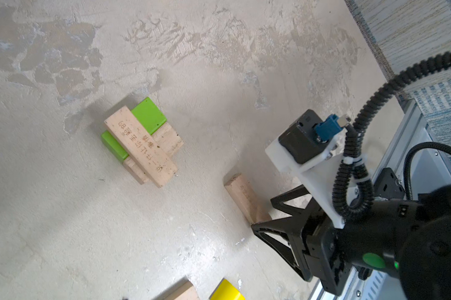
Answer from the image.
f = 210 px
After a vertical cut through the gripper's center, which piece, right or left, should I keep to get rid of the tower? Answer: right
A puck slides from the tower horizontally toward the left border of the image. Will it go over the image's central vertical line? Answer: no
